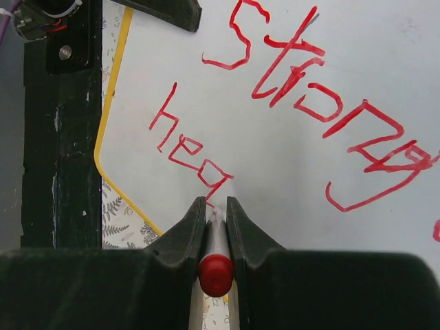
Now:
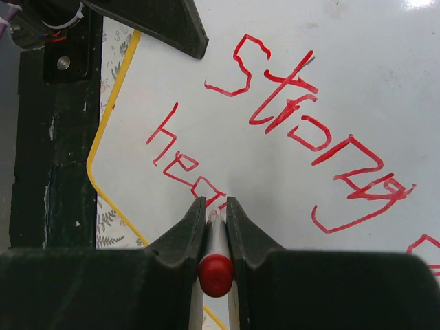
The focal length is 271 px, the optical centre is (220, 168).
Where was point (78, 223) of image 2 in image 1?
[84, 213]
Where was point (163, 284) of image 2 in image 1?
on the gripper
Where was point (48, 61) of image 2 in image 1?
[50, 51]
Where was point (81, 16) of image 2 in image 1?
[80, 2]
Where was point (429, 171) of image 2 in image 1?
out of view
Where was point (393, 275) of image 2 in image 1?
on the gripper
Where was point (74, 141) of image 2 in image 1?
[78, 131]
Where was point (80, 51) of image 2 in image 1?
[81, 40]
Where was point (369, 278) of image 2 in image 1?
on the gripper
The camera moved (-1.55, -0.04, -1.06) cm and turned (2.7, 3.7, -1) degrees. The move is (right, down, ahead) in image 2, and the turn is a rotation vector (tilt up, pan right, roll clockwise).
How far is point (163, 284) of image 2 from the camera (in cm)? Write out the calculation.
In image 1: it moves with the camera, so can't triangulate
Depth by eye ≈ 4.6 cm
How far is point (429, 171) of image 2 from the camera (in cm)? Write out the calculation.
In image 1: out of view, so can't triangulate
Depth by eye ≈ 12.8 cm
